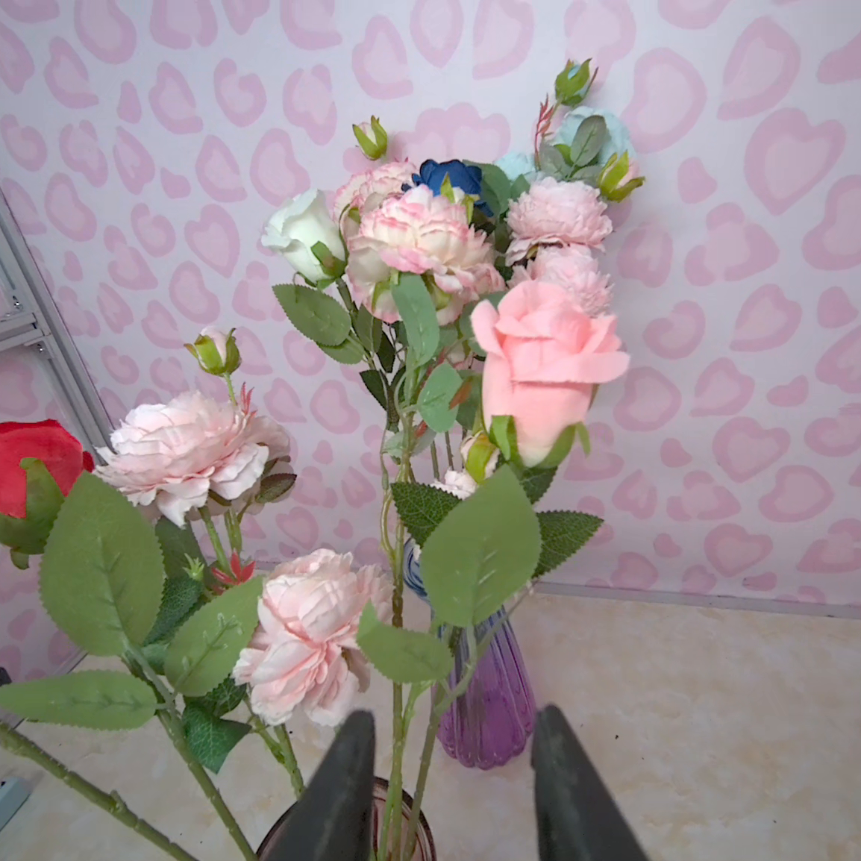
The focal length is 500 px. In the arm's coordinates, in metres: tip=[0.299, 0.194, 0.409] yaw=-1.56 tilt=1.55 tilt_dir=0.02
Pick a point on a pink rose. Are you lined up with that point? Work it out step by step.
Pink rose: at (551, 349)
Going straight down, the gripper lands: below the image
Offset right in the image ≈ 0.040 m
Offset up in the image ≈ 0.098 m
Image right, in the arm's axes = (cos(yaw), sin(yaw)) = (cos(-1.56), sin(-1.56)) = (0.011, -1.000)
Image up, in the arm's axes = (-sin(yaw), cos(yaw)) = (1.000, 0.011)
Move = offset right * image right + offset up * image up = 0.040 * (0.011, -1.000) + 0.098 * (1.000, 0.011) = (0.098, -0.039) m
New position = tip + move = (0.299, 0.194) + (0.098, -0.039) = (0.397, 0.155) m
Length of the move = sqrt(0.098^2 + (-0.039)^2) = 0.105 m
Lined up (within 0.02 m)? 0.105 >= 0.02, so no
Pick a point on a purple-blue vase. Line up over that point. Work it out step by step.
Purple-blue vase: at (486, 725)
Going straight down, the gripper lands: below the image
Offset right in the image ≈ -0.015 m
Offset up in the image ≈ 0.239 m
Image right, in the arm's axes = (cos(yaw), sin(yaw)) = (cos(-1.56), sin(-1.56)) = (0.011, -1.000)
Image up, in the arm's axes = (-sin(yaw), cos(yaw)) = (1.000, 0.011)
Move = offset right * image right + offset up * image up = -0.015 * (0.011, -1.000) + 0.239 * (1.000, 0.011) = (0.239, 0.018) m
New position = tip + move = (0.299, 0.194) + (0.239, 0.018) = (0.538, 0.212) m
Length of the move = sqrt(0.239^2 + 0.018^2) = 0.240 m
Lined up to begin with (within 0.02 m)? 0.240 >= 0.02, so no
